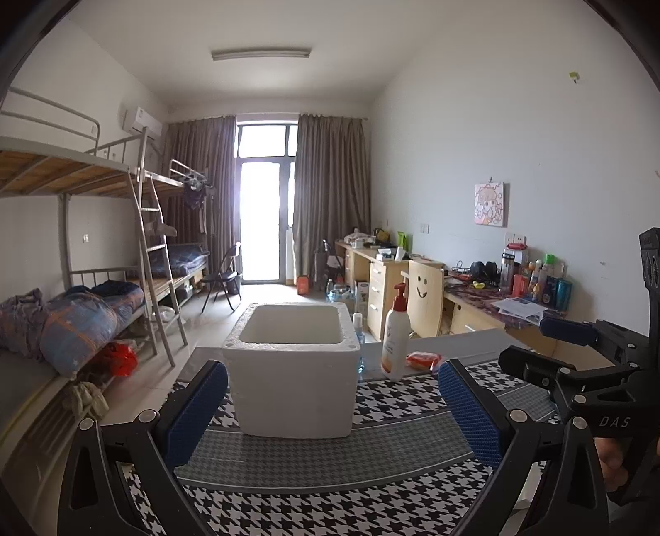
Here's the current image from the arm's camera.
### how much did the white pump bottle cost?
can't tell from the photo

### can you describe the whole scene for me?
it's a dorm-style room with metal bunk beds on the left, cluttered desks along the right wall, and a bright glass door between curtains at the back. in front, a white foam box and a pump bottle sit on a table with a black and white patterned cloth. dark gripper jaws reach in from the bottom of the view.

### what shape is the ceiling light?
it's a long, narrow strip.

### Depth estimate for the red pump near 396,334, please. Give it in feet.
1.5ft.

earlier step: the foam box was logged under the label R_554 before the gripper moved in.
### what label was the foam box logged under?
it was logged under R_554.

